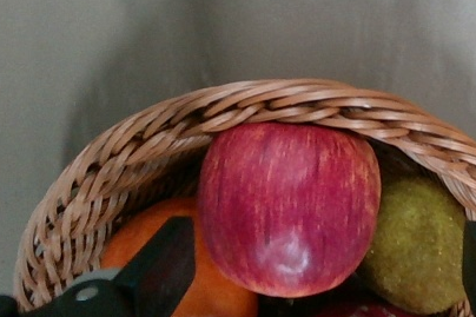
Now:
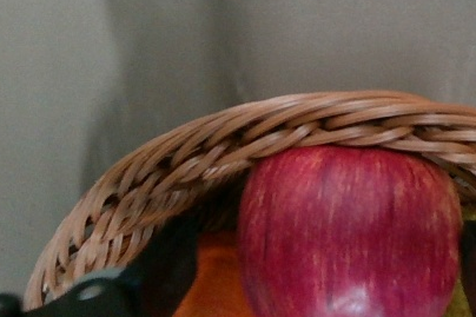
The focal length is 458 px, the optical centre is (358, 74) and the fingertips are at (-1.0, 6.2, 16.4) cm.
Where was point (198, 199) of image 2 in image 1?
[167, 168]
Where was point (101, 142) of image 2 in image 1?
[81, 120]
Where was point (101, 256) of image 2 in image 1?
[84, 214]
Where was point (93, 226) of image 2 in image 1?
[78, 189]
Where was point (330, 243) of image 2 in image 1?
[268, 196]
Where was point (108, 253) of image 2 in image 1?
[90, 213]
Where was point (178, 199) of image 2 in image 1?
[150, 167]
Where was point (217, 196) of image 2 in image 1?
[184, 166]
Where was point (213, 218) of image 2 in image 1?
[182, 186]
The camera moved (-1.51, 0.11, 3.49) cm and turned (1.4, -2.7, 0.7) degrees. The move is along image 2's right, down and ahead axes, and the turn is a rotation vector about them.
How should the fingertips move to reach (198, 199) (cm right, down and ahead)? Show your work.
Same point in image 1: (167, 168)
Lens distortion: small
Without the rotation = (167, 168) rotated by (-1.4, 2.7, -0.7) degrees = (192, 180)
Shift in y = 180 - 199 = -19 px
Pixels from centre = 180 - 74 = 106 px
Depth = (focal length * move down - pixels from centre * move ahead) / shift = (458 * 0.11 - 106 * 3.49) / (-19) = (50.38 - 369.94) / (-19) = -319.56 / (-19) = 16.8 cm
Right of the camera = (x - centre x) * depth / focal length = (198 - 358) * 16.8 / 458 = -5.9 cm
Down from the camera = (y - centre y) * depth / focal length = (199 - 74) * 16.8 / 458 = 4.6 cm
Offset = (right, down, depth) - fingertips = (-5.9, 4.6, 16.8) - (-1.0, 6.2, 16.4) = (-4.9, -1.6, 0.4) cm
Is that point where the fingertips would close? maybe
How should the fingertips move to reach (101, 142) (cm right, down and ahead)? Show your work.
Same point in image 1: (81, 120)
Lens distortion: small, but the point shifts too little to triangulate reliably
Estimated depth ≈ 20.6 cm
Right of the camera = (x - centre x) * depth / focal length = (101 - 358) * 20.6 / 458 = -11.6 cm
Down from the camera = (y - centre y) * depth / focal length = (142 - 74) * 20.6 / 458 = 3.1 cm
Offset = (right, down, depth) - fingertips = (-11.6, 3.1, 20.6) - (-1.0, 6.2, 16.4) = (-10.6, -3.1, 4.2) cm
Is that point where the fingertips would close? no
